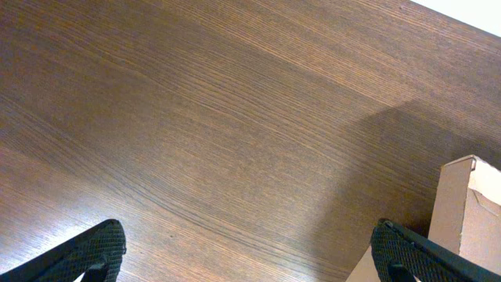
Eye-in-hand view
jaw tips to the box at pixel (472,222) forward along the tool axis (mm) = 150
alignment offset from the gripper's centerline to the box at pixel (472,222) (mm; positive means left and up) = (-256, -139)
